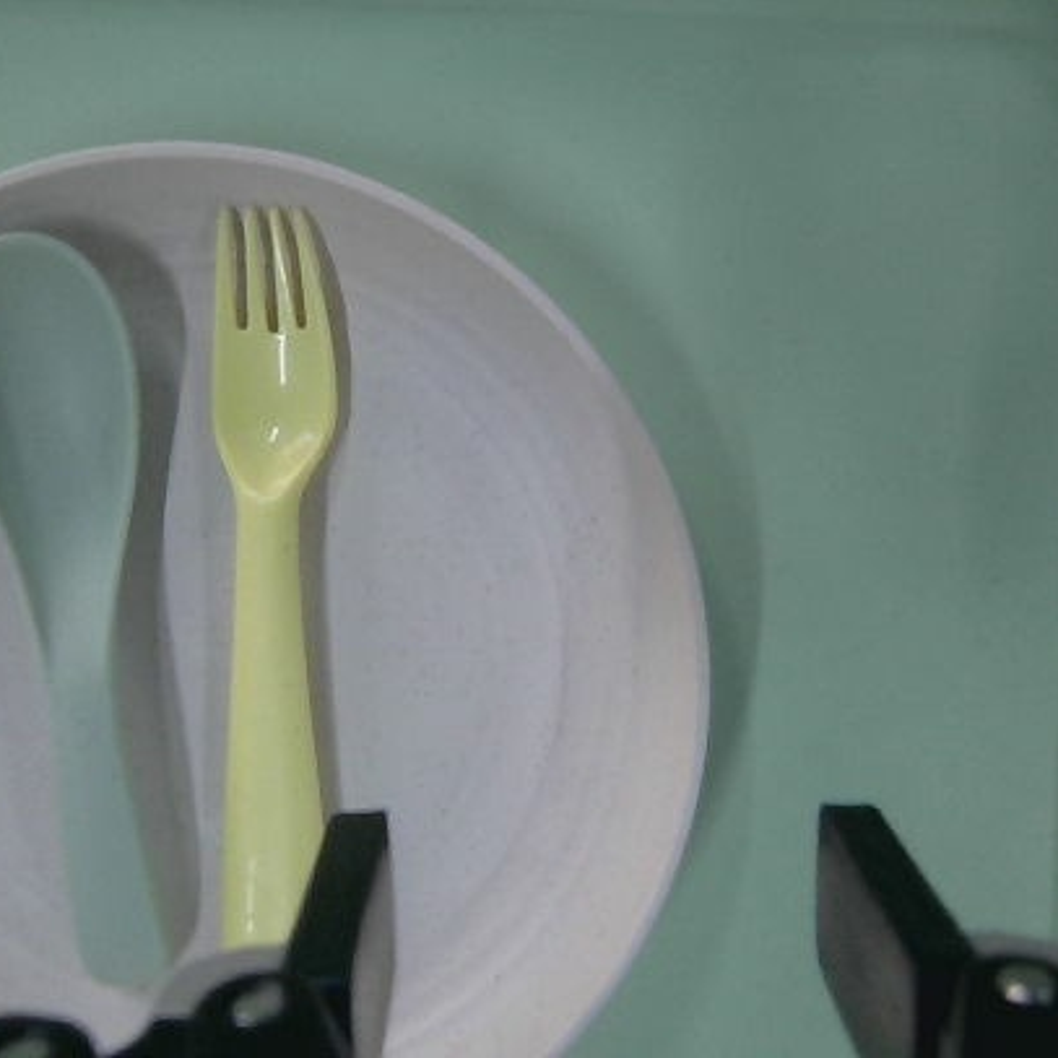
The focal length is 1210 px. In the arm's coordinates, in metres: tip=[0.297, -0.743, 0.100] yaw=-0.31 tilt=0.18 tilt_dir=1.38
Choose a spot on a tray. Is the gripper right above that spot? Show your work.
Tray: at (851, 206)
Spot straight below the gripper: (586, 758)
Error right in the image ≈ 0.056 m
Error up in the image ≈ 0.110 m
Image right, in the arm's axes = (cos(yaw), sin(yaw)) = (cos(-0.31), sin(-0.31)) = (0.952, -0.305)
Image up, in the arm's axes = (-sin(yaw), cos(yaw)) = (0.305, 0.952)
Move = error right · image right + error up · image up = 0.056 · (0.952, -0.305) + 0.110 · (0.305, 0.952) = (0.087, 0.088) m
New position = tip + move = (0.297, -0.743) + (0.087, 0.088) = (0.384, -0.655) m
Distance to move = √(0.087² + 0.088²) = 0.124 m
Lined up (within 0.02 m)? 0.124 ≥ 0.02, so no
